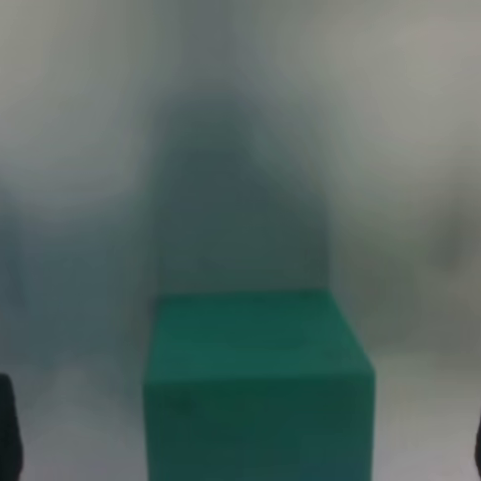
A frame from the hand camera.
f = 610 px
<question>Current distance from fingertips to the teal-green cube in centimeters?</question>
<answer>2.3cm</answer>
